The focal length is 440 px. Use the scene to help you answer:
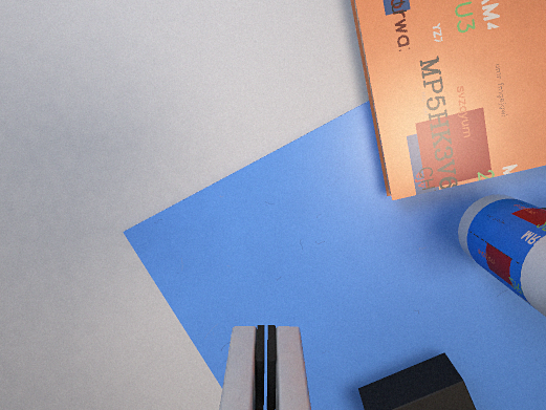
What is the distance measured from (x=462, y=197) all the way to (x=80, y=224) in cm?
27.3

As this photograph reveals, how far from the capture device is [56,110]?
0.298 meters

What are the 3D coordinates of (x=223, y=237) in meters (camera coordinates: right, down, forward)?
(-0.035, 0.023, 0.316)

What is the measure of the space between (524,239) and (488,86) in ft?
0.334

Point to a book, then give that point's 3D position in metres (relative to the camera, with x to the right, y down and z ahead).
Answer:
(484, 60), at (0.133, -0.091, 0.274)

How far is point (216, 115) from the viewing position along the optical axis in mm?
299

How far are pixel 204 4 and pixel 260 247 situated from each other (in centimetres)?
16.8

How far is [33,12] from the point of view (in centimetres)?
28.4

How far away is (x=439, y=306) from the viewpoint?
1.077 ft

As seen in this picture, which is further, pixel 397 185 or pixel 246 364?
pixel 397 185

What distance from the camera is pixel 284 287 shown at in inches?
12.78

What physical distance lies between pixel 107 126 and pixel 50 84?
0.045 meters

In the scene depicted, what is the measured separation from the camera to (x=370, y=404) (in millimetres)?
322

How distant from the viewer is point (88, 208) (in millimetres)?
313

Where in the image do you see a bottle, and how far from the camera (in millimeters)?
(543,260), 220 millimeters

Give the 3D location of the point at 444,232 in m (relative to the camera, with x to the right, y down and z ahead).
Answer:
(0.124, 0.020, 0.315)

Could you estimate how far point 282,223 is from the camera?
314 millimetres
